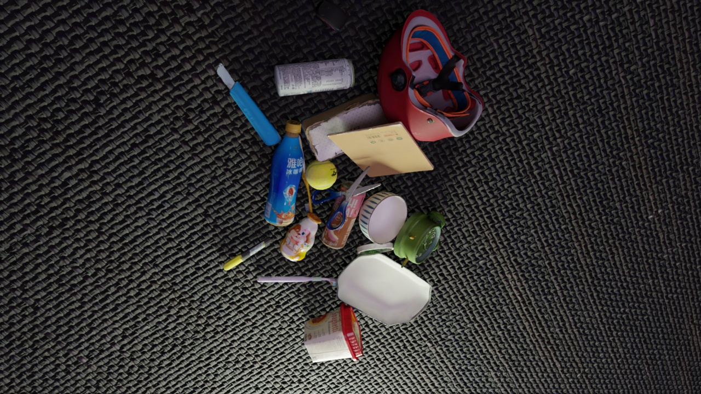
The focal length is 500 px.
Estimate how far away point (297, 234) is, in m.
1.069
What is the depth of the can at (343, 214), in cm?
110.4
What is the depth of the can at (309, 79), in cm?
95.3
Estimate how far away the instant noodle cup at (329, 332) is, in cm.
122.4
